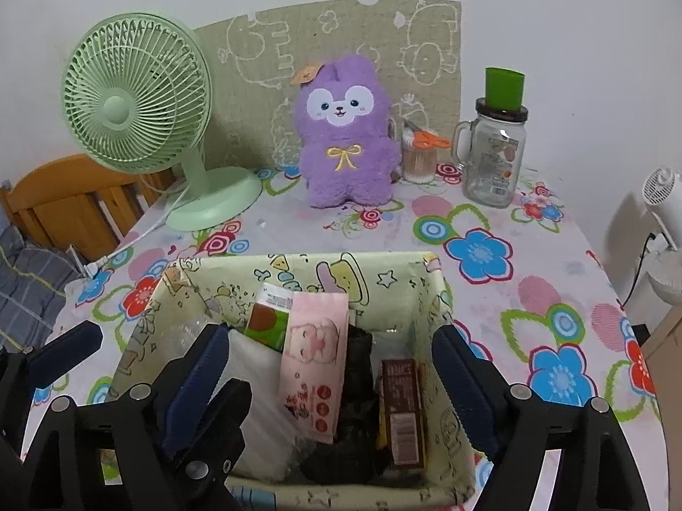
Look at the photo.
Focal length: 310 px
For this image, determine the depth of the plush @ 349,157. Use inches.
That's 15.0 inches.
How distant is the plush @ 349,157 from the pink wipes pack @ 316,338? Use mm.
Just about 267 millimetres.
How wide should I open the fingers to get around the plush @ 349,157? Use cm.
That'd be about 12.0 centimetres.
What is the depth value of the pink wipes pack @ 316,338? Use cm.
The pink wipes pack @ 316,338 sits about 17.6 centimetres away.
